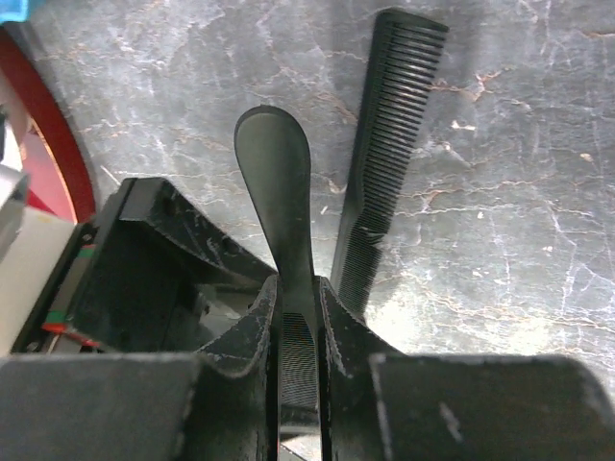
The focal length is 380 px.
Q: Give me the depth of point (100, 274).
A: About 12.6 cm.
Q: Say the depth of point (512, 214).
A: About 16.1 cm.
Q: Work out how far point (83, 115) is from the camera's viewpoint.
A: About 31.1 cm.
Q: Distance of point (135, 25) from the lens?
A: About 22.4 cm.
Q: Find which of point (19, 47) and point (379, 199) lies farther from the camera.
A: Point (19, 47).
Q: Compute the depth of point (103, 129) in camera coordinates.
A: About 30.4 cm.
Q: I'm wondering how far point (103, 129) is from point (100, 274).
A: About 22.5 cm.
